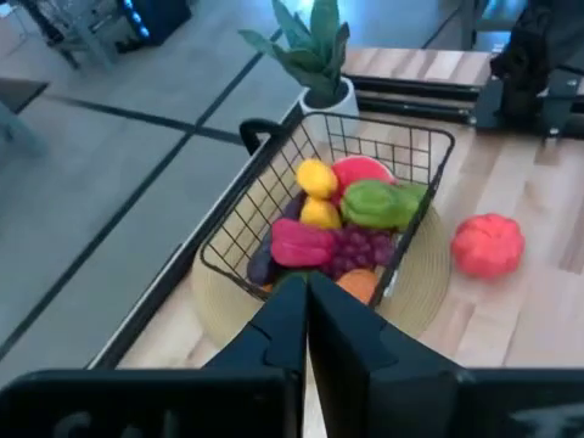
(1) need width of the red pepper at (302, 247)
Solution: 2.0 inches
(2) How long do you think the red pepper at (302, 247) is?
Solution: 3.0 inches
